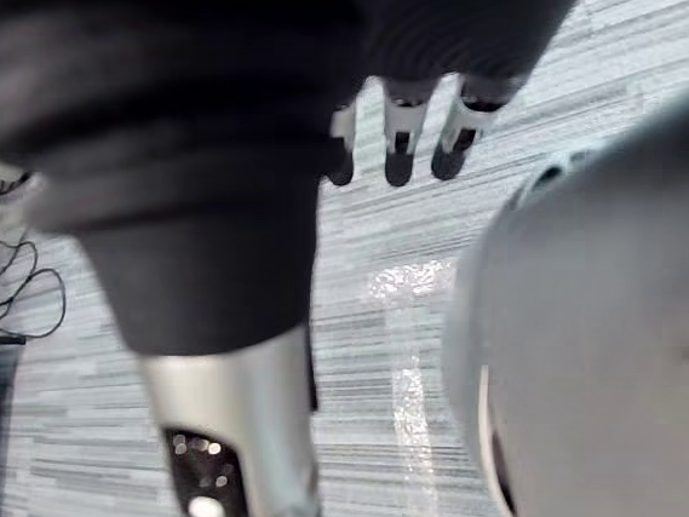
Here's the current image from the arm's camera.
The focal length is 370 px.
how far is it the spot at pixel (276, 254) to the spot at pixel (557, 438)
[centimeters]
14.7 centimeters
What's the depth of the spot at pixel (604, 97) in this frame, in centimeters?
55.0 centimeters
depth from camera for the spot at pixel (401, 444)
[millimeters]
546 millimeters
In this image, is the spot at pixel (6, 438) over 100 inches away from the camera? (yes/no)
no
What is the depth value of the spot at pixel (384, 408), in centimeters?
57.3 centimeters
